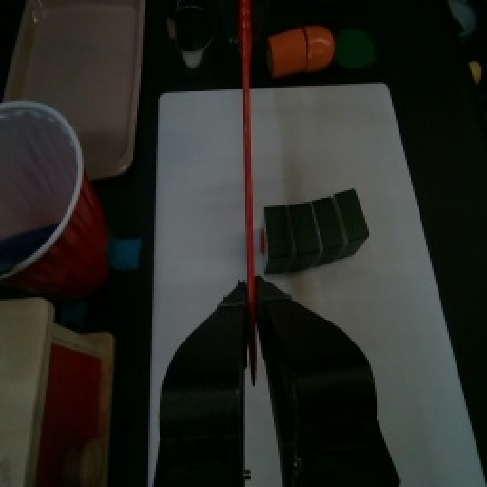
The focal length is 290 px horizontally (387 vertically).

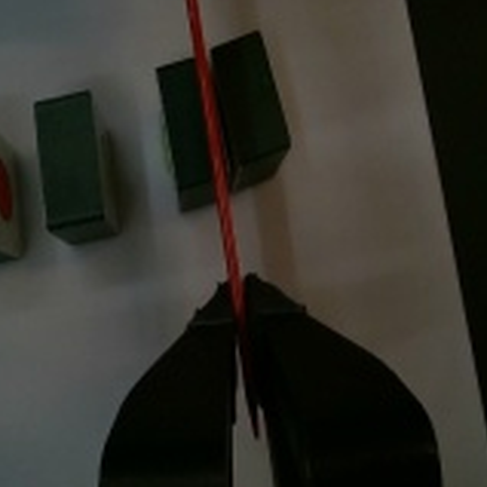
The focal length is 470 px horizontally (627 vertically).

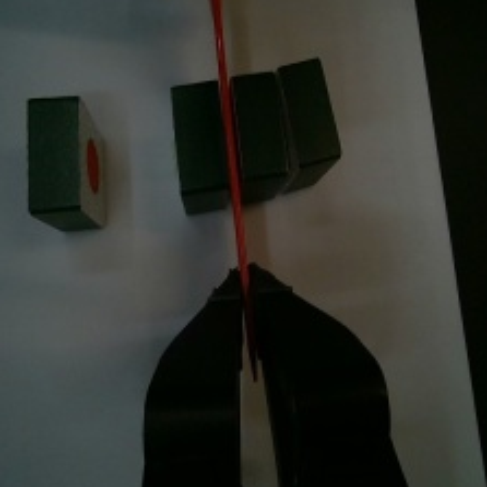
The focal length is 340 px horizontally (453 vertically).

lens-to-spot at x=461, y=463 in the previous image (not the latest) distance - 19cm.
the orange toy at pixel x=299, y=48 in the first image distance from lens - 32cm.
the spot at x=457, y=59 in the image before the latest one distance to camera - 21cm.
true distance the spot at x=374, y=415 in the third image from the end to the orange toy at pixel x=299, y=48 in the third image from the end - 32cm.
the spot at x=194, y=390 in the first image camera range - 7cm.
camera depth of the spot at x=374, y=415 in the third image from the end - 7cm.
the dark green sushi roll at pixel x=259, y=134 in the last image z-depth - 14cm.
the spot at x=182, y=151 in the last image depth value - 13cm.
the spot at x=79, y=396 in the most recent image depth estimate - 15cm.
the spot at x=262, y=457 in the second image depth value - 19cm.
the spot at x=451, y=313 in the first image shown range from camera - 26cm.
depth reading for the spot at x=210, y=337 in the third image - 9cm.
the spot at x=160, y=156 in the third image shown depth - 17cm.
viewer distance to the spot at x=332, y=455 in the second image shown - 7cm.
